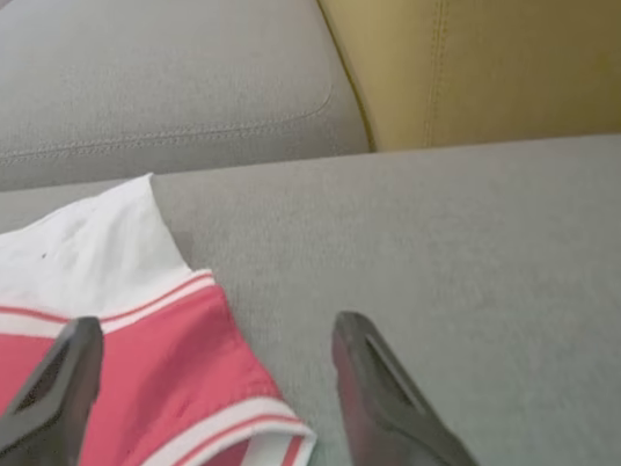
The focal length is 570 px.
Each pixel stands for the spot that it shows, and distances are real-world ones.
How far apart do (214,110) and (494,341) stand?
0.38 m

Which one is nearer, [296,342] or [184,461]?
[184,461]

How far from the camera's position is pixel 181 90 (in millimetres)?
554

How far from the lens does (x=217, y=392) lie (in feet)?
0.66

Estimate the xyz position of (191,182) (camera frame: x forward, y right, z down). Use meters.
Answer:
(0.366, -0.077, -0.033)

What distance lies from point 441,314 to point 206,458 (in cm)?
11.8

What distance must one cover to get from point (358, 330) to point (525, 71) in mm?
419

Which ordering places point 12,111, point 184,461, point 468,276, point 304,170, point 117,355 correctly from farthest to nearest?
point 12,111
point 304,170
point 468,276
point 117,355
point 184,461

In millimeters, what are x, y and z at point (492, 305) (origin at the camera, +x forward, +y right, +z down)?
(250, 74, 31)

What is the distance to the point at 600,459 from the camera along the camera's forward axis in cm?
19.1

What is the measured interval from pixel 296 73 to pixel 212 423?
46.8 cm

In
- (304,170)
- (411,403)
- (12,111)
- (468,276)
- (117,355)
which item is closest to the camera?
(411,403)

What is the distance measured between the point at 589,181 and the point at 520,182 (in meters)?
0.04

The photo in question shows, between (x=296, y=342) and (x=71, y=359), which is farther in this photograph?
(x=296, y=342)

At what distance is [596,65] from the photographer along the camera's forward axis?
468mm

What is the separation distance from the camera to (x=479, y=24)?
17.89 inches

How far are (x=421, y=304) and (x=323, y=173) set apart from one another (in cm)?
13.7

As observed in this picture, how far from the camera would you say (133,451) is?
0.595 ft

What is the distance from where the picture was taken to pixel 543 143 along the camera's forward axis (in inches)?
15.96

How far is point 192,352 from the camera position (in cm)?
21.5

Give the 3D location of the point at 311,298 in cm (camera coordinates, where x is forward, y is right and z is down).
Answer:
(25.3, 0.0, 2.9)

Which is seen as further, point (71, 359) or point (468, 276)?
point (468, 276)

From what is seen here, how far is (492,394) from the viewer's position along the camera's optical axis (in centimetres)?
21.1
